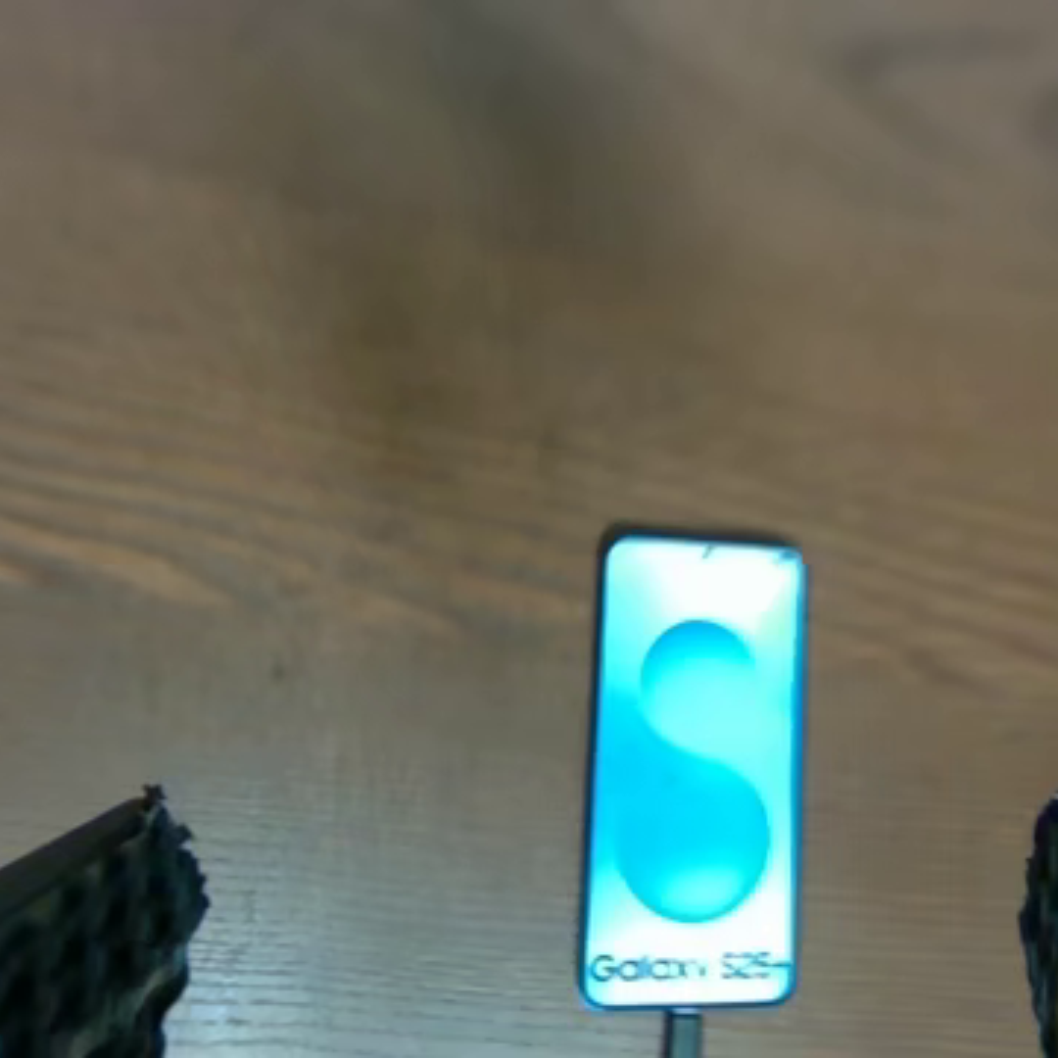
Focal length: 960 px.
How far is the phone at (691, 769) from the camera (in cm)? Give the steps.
Physical size ≈ 7.7 cm
Opposite edges: (588, 765), (799, 775)
Apparent size = sqrt((799 - 588)^2 + (775 - 765)^2) = 211 px
Depth = focal length * physical size / apparent size = 960 * 7.7 / 211 = 35.0 cm
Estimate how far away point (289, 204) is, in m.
0.334
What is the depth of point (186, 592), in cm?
30.8
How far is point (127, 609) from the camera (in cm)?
30.4
